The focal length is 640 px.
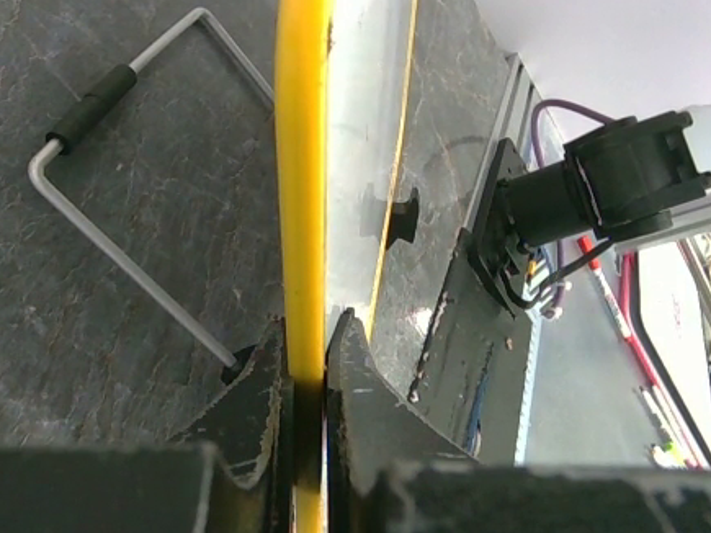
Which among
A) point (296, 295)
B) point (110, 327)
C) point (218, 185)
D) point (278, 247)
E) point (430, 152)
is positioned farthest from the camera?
point (430, 152)

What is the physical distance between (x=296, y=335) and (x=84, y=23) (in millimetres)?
216

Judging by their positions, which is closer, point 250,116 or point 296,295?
point 296,295

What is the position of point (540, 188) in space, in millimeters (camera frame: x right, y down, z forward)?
(149, -63, 527)

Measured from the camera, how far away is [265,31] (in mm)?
358

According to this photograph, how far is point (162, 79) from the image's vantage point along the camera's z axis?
0.917ft

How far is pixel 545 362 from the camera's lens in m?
0.547

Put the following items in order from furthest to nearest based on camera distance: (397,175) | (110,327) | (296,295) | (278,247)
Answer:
1. (397,175)
2. (278,247)
3. (110,327)
4. (296,295)

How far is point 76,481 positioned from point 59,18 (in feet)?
0.854

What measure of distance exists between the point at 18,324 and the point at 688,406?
0.897m

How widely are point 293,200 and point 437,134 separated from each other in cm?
45.1

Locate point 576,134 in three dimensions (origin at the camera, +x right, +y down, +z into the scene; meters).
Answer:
(0.284, -0.170, 0.836)

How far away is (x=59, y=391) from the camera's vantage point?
0.203 m

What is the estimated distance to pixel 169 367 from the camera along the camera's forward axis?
24.1 centimetres

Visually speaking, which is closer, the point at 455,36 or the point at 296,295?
the point at 296,295

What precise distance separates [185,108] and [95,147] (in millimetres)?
58

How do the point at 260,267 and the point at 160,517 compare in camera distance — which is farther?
the point at 260,267

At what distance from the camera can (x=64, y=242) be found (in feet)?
0.718

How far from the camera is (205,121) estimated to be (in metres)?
0.294

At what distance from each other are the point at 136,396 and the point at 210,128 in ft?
0.435

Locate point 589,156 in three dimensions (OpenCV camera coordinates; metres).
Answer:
(0.173, -0.082, 0.483)

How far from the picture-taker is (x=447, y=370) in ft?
1.346

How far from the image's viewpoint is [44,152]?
0.720 feet
